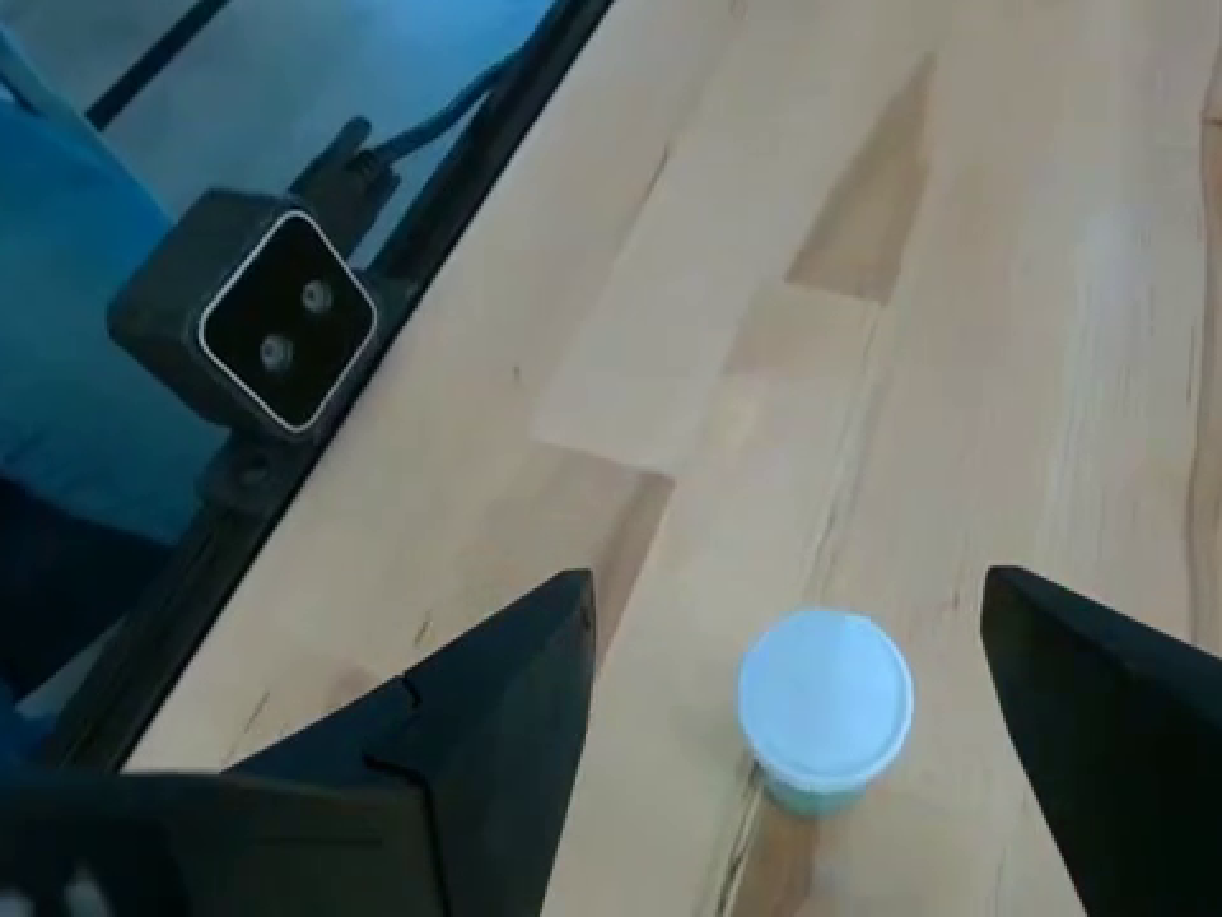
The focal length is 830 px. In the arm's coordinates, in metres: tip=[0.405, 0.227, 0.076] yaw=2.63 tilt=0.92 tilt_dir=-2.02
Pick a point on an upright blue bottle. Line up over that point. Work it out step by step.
Upright blue bottle: at (823, 706)
Spot straight below the gripper: (805, 651)
Offset right in the picture ≈ 0.003 m
Offset up in the picture ≈ -0.009 m
Picture right, in the arm's axes = (cos(yaw), sin(yaw)) = (cos(2.63), sin(2.63)) = (-0.872, 0.490)
Picture up, in the arm's axes = (-sin(yaw), cos(yaw)) = (-0.490, -0.872)
Move = offset right × picture right + offset up × picture up = 0.003 × (-0.872, 0.490) + (-0.009) × (-0.490, -0.872) = (0.002, 0.009) m
Target = tip + move = (0.405, 0.227) + (0.002, 0.009) = (0.407, 0.236) m
Length of the move = √(0.002² + 0.009²) = 0.009 m
Lined up already (within 0.02 m)? 0.009 < 0.02, so yes
